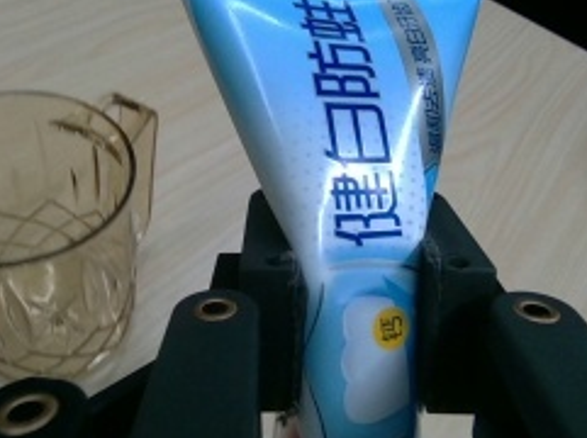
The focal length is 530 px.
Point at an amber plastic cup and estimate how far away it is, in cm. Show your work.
Pixel: (15, 176)
Opposite edges: (3, 373), (19, 91)
Size in pixels = √((19 - 3)² + (373 - 91)²) = 282 px
Actual size ≈ 11.2 cm
Distance = focal length · actual size / size in pixels = 530 · 11.2 / 282 = 21.0 cm
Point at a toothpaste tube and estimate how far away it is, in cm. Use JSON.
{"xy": [330, 1], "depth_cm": 8.9}
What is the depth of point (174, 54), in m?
0.392
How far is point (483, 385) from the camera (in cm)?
7.7
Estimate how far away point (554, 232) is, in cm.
35.1
